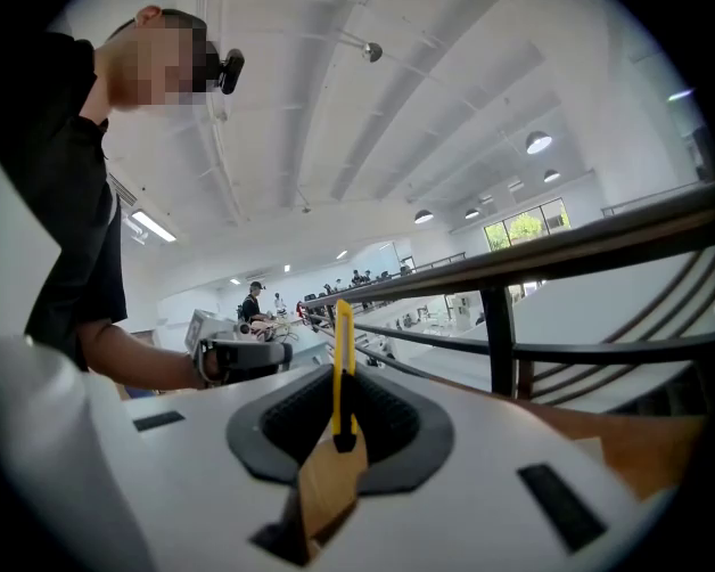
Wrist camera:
- the spot at (363, 236) z distance from camera: 4.74 m
- Euclidean distance the spot at (335, 276) to the spot at (379, 266): 1.50 m
- camera depth of the spot at (420, 191): 5.06 m
- more distant of the spot at (311, 179) / the spot at (379, 266): The spot at (379, 266)
